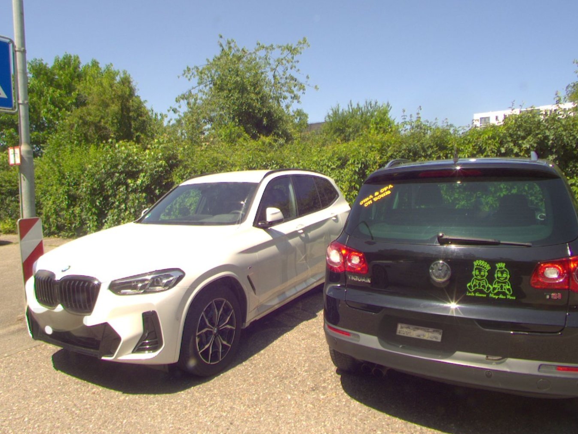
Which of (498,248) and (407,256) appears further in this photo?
(407,256)

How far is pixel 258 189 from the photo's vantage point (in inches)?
186

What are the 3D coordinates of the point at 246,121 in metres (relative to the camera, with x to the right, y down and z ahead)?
(-1.60, -3.43, 15.64)

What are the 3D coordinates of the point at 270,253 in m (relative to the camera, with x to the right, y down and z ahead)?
(-0.19, 0.35, 4.19)

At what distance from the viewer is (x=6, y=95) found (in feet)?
14.9

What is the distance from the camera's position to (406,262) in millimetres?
2554

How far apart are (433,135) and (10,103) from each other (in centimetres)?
672

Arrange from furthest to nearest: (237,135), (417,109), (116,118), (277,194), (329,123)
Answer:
1. (329,123)
2. (116,118)
3. (237,135)
4. (417,109)
5. (277,194)

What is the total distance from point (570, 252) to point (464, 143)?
561cm

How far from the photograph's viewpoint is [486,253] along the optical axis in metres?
2.29

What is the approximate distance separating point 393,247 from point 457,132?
702cm

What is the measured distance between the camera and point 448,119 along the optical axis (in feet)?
28.6

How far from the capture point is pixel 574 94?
33.4 ft

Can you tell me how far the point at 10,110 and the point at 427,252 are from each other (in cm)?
481

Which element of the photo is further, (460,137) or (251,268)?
(460,137)

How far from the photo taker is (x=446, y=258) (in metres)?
2.45

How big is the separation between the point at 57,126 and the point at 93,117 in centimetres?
1033

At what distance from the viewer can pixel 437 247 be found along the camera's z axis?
8.68 ft

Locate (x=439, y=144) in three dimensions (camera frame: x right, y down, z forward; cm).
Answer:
(263, -122, 766)

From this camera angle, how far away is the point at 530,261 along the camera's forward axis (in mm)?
2306

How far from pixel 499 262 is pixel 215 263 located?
2.04m

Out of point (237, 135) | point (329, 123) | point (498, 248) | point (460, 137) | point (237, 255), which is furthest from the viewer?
point (329, 123)

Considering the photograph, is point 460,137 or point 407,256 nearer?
point 407,256
